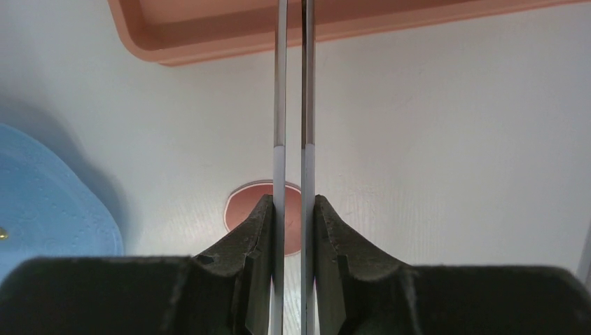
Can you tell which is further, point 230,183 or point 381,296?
point 230,183

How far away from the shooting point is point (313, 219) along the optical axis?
12.6 centimetres

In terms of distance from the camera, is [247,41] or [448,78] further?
[448,78]

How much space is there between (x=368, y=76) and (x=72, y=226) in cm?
30.9

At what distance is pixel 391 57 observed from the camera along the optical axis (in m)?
0.23

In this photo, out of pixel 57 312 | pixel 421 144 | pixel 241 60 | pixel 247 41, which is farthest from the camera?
pixel 421 144

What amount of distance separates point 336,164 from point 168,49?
0.15 meters

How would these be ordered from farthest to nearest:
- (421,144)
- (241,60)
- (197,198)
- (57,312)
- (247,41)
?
1. (197,198)
2. (421,144)
3. (241,60)
4. (247,41)
5. (57,312)

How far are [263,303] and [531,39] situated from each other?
0.27 m

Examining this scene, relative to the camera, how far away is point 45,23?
228 millimetres

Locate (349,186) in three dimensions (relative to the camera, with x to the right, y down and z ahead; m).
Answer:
(0.049, 0.017, 0.272)

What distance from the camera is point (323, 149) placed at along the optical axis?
0.849ft

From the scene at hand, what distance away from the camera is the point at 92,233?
11.56 inches

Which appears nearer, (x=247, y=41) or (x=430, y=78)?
(x=247, y=41)

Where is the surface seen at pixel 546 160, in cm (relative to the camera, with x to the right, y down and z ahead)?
(21.8, -0.6, 25.7)

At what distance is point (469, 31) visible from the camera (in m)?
0.22

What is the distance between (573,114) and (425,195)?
0.437ft

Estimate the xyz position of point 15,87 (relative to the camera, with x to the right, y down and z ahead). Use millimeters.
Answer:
(-228, -65, 246)

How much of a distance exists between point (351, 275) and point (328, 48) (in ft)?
0.67

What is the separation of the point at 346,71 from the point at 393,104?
47mm

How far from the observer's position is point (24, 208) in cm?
28.6

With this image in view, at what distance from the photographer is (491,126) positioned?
24.7 centimetres

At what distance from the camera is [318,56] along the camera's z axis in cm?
23.0
